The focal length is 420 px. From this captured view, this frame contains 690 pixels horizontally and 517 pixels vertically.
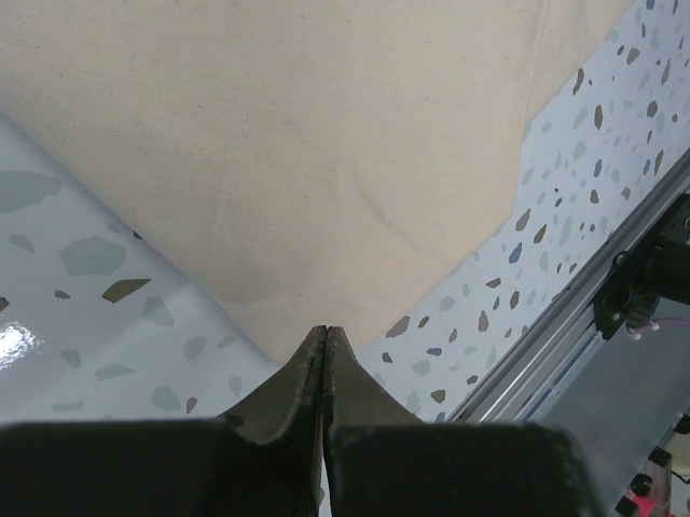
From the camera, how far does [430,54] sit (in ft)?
0.59

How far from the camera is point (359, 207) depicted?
0.600 feet

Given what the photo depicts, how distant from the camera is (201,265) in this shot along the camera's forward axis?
0.17 m

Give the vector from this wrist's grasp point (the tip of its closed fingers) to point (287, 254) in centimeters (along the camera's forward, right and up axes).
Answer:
(2.9, -1.9, 2.7)

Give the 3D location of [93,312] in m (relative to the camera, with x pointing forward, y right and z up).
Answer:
(0.169, -0.105, -0.021)

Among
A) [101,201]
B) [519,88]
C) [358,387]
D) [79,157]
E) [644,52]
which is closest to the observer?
[358,387]

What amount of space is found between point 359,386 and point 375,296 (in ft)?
0.38

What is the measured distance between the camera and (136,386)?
0.19 meters

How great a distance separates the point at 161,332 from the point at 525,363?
12.90 inches

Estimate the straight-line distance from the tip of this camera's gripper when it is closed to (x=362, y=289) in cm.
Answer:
5.5

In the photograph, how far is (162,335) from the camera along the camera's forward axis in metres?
0.19

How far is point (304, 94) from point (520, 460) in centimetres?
15.1

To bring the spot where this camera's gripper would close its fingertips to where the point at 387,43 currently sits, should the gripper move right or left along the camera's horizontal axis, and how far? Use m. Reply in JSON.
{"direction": "right", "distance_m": 0.022}

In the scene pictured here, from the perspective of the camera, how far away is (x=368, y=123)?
172 millimetres

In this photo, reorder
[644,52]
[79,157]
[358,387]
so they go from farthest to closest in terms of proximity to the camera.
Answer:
[644,52] → [79,157] → [358,387]

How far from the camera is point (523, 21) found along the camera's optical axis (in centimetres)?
19.9

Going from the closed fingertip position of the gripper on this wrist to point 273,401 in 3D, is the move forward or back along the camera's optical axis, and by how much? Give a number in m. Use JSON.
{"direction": "back", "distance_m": 0.064}

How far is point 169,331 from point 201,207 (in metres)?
0.07

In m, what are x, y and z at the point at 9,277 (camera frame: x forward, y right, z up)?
(0.150, -0.124, -0.006)

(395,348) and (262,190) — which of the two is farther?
(395,348)

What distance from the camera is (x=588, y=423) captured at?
1.702 feet

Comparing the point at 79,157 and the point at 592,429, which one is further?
the point at 592,429

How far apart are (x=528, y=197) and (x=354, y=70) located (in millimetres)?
208

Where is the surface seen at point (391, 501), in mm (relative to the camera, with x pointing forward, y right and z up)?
(30, 3, -17)

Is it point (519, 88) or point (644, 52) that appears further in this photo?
point (644, 52)

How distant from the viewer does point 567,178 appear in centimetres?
34.3

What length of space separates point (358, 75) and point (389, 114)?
2.1cm
